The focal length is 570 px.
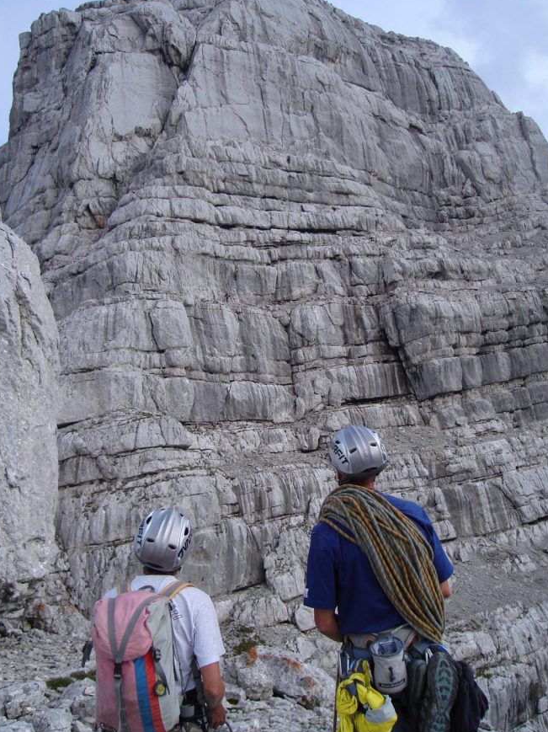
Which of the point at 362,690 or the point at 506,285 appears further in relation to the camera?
the point at 506,285

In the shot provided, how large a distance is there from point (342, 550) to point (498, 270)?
35.6m

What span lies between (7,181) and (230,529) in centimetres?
3507

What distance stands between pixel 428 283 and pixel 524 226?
13933 mm

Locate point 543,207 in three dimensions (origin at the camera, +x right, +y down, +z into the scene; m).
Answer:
(21.13, -12.43, 44.17)

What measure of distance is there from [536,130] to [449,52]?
15.3 meters

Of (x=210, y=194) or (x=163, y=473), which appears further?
(x=210, y=194)

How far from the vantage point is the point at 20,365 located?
14216mm

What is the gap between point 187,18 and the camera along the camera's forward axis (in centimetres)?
4477

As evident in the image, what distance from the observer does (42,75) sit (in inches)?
1817

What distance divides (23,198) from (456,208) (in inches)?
1285

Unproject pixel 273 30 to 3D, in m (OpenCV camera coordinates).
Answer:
(-0.07, -26.85, 44.57)

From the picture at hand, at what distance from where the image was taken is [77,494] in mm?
21207

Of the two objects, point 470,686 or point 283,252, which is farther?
point 283,252

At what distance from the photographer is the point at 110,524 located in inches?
794

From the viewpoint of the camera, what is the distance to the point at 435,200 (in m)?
45.3

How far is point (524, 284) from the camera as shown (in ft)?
118

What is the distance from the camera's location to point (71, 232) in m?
33.6

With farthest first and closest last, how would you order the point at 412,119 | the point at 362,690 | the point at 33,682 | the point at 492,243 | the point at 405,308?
the point at 412,119, the point at 492,243, the point at 405,308, the point at 33,682, the point at 362,690

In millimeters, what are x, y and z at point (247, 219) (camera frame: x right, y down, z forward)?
(-1528, -8584, 32976)

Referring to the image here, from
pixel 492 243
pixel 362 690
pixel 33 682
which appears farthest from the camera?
pixel 492 243

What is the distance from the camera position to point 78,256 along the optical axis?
31469mm

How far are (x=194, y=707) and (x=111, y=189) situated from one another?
35150 millimetres
